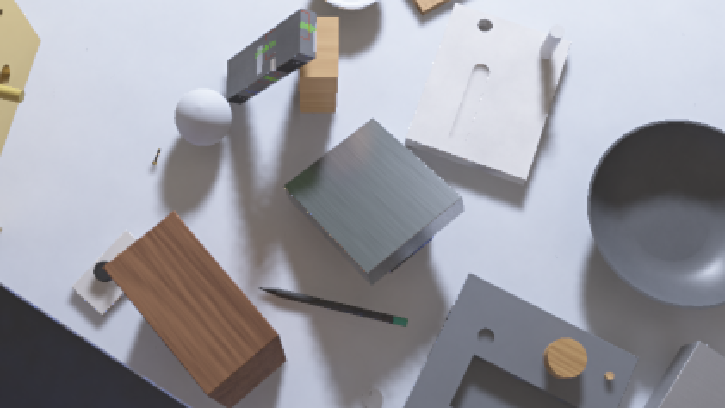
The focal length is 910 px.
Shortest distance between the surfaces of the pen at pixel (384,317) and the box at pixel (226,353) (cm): 2.4
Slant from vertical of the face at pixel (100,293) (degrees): 90
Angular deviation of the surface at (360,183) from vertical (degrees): 69
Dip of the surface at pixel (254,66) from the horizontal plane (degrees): 56
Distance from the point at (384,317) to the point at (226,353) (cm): 22.8
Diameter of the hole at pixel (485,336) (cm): 1.6
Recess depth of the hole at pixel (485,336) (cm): 0.4
